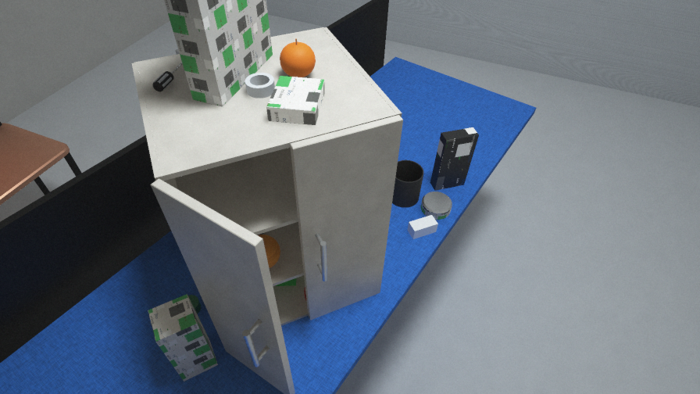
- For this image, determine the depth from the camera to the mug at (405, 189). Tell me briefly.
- 1.19 m from the camera.
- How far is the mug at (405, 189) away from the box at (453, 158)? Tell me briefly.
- Around 0.17 m.
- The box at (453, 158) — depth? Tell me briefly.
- About 1.21 m from the camera.
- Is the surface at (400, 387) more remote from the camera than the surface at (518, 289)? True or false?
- false
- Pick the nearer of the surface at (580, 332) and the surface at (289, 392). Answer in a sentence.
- The nearer one is the surface at (289, 392).
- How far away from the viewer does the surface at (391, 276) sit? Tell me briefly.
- 1.09 m, roughly.
